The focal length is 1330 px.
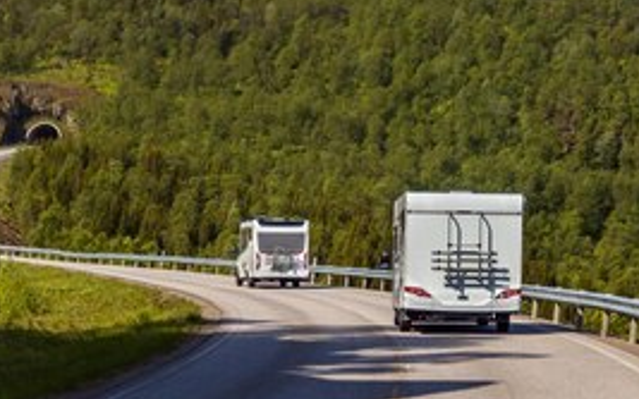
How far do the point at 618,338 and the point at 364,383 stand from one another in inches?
527

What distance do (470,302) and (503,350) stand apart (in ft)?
11.5

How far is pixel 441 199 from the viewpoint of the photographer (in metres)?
28.9

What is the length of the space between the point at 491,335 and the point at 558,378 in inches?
393

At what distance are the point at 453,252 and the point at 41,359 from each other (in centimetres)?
921

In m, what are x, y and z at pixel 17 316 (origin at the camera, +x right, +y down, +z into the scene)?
(-10.19, 3.97, 45.04)

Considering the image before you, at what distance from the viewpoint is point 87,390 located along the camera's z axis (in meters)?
19.9

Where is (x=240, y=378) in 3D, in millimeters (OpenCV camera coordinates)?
(-1238, 2814, 20776)

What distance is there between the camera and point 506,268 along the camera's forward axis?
29.2 m

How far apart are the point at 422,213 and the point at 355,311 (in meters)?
11.5

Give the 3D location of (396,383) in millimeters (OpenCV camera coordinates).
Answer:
(1138, 2734, 19638)

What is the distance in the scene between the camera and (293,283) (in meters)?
60.8

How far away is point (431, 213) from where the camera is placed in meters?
29.1

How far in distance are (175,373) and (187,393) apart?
3.14 m

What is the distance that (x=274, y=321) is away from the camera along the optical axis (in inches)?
1408

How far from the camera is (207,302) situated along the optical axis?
4601 centimetres

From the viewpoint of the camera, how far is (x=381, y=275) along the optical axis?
184 ft

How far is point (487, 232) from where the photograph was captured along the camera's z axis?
29179mm
